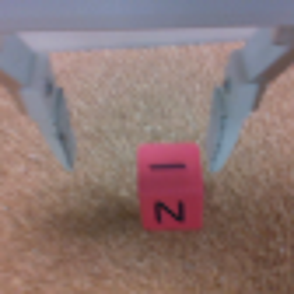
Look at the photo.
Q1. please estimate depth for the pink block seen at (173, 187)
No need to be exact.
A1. 20 cm or so.

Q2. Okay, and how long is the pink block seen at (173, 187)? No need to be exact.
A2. 5 cm, roughly.

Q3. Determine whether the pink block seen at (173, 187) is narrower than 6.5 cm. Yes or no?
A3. Yes.

